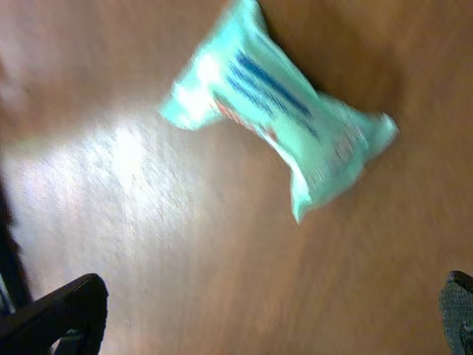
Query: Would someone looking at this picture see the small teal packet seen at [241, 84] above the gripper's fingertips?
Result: yes
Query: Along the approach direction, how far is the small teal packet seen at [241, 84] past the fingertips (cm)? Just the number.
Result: 10
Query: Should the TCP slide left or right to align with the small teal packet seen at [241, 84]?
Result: left
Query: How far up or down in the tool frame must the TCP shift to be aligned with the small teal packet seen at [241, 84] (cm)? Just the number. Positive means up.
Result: 4
